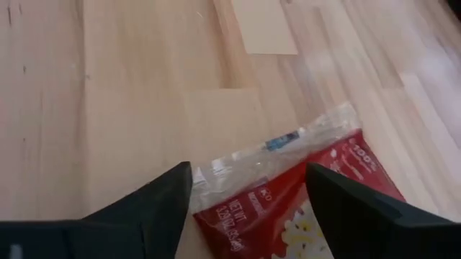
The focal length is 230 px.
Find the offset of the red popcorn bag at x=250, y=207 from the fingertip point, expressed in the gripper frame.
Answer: left by 0.1cm, down by 1.3cm, back by 1.0cm
